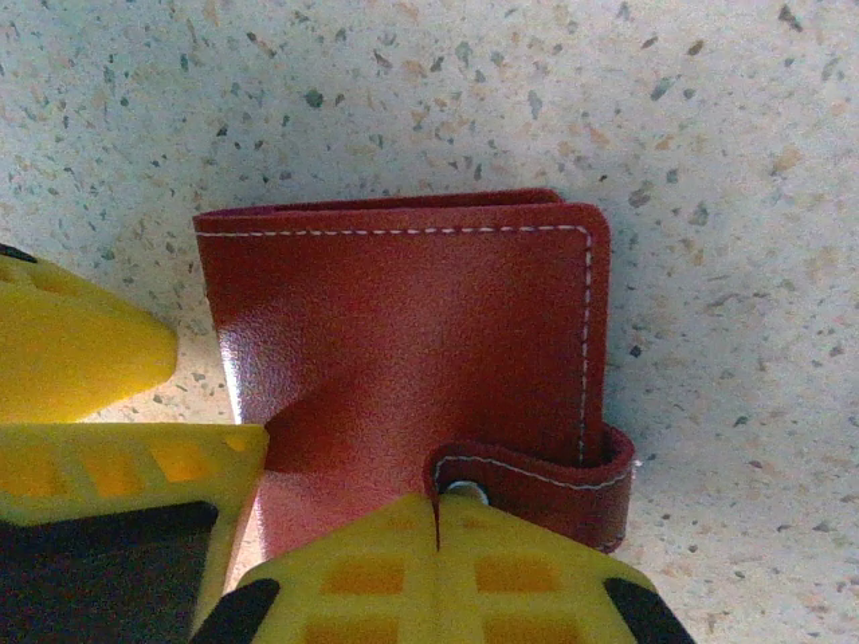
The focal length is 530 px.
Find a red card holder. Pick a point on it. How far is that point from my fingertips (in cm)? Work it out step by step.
Where the fingertips would meet: pixel (439, 522), depth ≈ 9.3 cm
Red card holder: pixel (412, 341), depth ≈ 9.2 cm
Forward = object depth - fingertip depth = 9.2 - 9.3 = -0.1 cm
Right of the fingertips ≈ -0.5 cm
Down from the fingertips ≈ -3.2 cm
Straight-line distance = √(forward² + right² + down²) = √((-0.1)² + (-0.5)² + (-3.2)²) = 3.2 cm
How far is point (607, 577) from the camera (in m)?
0.063
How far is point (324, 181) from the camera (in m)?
0.105
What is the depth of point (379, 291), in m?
0.091
